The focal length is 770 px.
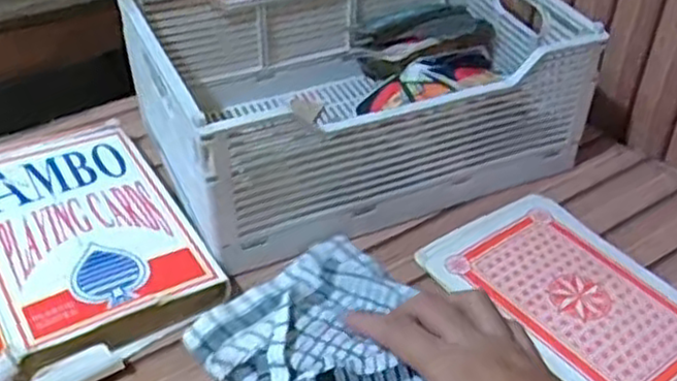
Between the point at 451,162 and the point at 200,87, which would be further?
the point at 200,87

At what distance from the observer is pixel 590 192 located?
597 mm

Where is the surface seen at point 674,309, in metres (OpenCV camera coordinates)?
(0.223, 0.079, 0.494)

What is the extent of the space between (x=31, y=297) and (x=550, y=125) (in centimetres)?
38.4

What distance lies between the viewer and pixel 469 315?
17.23 inches

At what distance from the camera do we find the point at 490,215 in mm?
568

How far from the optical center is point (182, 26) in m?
0.625

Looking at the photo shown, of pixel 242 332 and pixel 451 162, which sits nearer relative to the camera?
pixel 242 332

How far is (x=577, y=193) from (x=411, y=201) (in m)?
0.140

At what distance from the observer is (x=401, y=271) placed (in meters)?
0.537

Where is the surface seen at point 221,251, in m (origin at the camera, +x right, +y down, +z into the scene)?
(-0.078, 0.041, 0.513)

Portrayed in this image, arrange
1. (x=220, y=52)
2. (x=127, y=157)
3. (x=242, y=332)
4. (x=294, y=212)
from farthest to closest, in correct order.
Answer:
1. (x=220, y=52)
2. (x=127, y=157)
3. (x=294, y=212)
4. (x=242, y=332)

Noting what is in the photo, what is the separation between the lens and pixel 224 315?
468 mm

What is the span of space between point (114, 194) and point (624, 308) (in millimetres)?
359

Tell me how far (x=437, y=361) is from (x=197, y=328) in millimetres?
147

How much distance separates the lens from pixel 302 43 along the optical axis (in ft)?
2.232

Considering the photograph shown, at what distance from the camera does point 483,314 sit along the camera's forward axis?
1.441 feet

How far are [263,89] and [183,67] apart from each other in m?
0.074

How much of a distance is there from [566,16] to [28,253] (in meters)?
0.417

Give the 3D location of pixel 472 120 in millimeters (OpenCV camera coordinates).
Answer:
(97, -51, 552)

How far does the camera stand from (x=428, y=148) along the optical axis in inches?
21.51

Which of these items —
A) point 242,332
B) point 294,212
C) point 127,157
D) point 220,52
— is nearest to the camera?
point 242,332

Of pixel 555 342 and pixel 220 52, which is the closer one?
pixel 555 342
